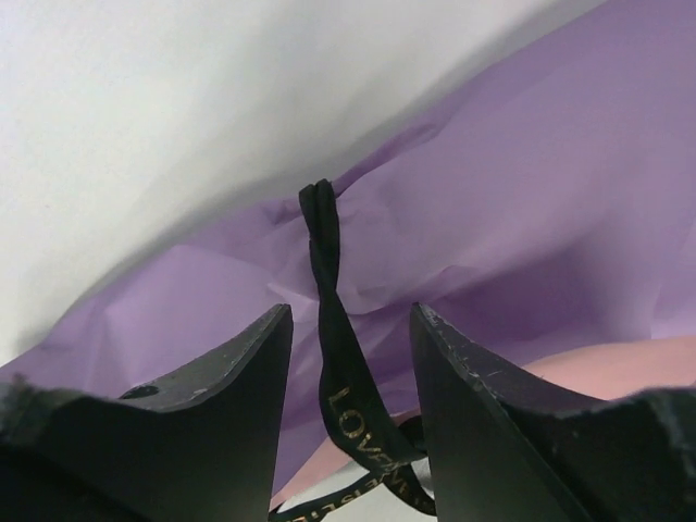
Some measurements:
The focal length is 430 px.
Query: Does the spot at pixel (361,184) sit beyond the 8cm mark from the camera?
Result: yes
Query: How far away does the spot at pixel (45,339) sit from the point where this was shot?
Result: 23.1cm
Query: Relative to the camera, is the spot at pixel (46,53) farther off than the spot at pixel (492,201)?
Result: yes
Query: Please tell me the depth of the spot at pixel (436,232) as seen from the camera.
Result: 18.8cm
Query: i need the depth for the spot at pixel (240,176)
Result: 24.7cm
Query: How distant is the spot at pixel (45,339) from the spot at pixel (240,176)?
Result: 14.0cm
Query: So how far away from us is the spot at pixel (328,150) in this picture?
Result: 24.9cm
